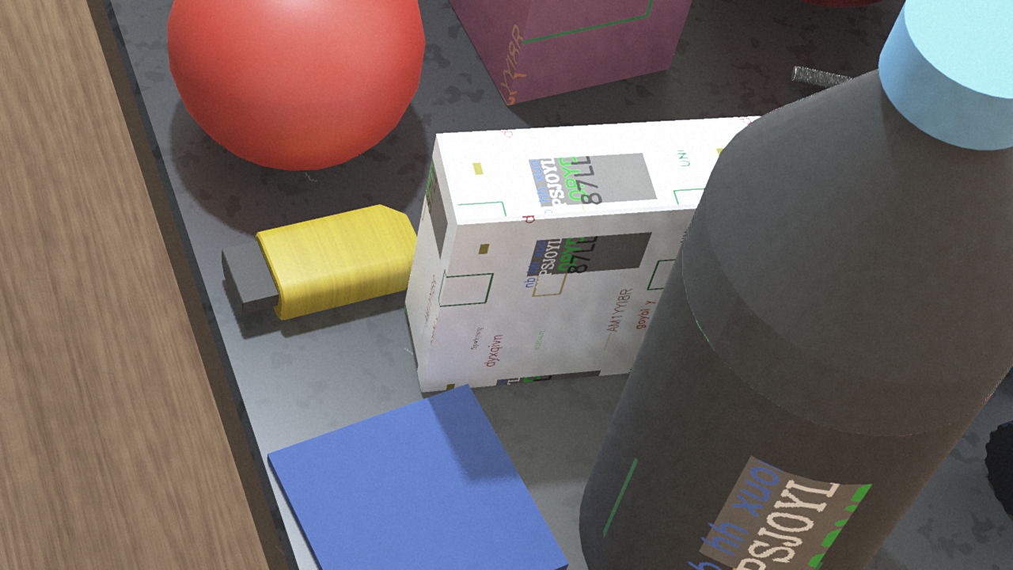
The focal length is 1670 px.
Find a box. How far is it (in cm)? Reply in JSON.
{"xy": [551, 247], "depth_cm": 39.5}
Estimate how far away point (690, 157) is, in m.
0.402
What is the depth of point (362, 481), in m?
0.417
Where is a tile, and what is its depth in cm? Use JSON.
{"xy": [415, 493], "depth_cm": 41.7}
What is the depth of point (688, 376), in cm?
33.7
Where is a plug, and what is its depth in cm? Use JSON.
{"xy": [322, 263], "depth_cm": 44.0}
